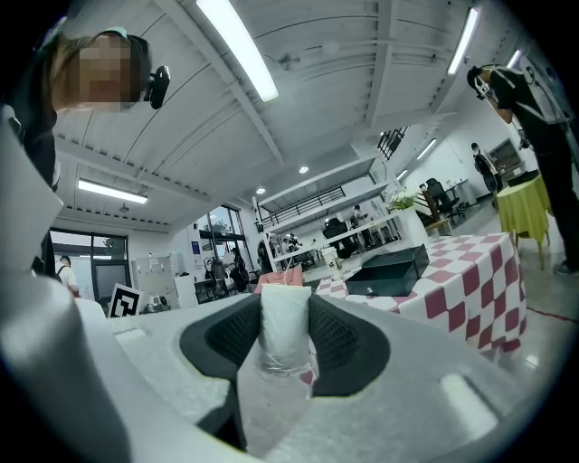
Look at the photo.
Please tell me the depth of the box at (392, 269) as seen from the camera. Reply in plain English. It's about 0.42 metres away.
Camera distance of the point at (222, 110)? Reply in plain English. Around 1.30 metres.
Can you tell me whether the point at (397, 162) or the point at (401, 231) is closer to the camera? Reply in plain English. The closer one is the point at (401, 231).
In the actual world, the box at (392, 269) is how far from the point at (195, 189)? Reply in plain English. Around 3.34 metres, point to point.
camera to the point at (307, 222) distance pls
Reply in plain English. Its depth is about 2.30 metres.
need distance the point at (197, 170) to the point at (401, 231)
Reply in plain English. I'd say 3.58 metres.
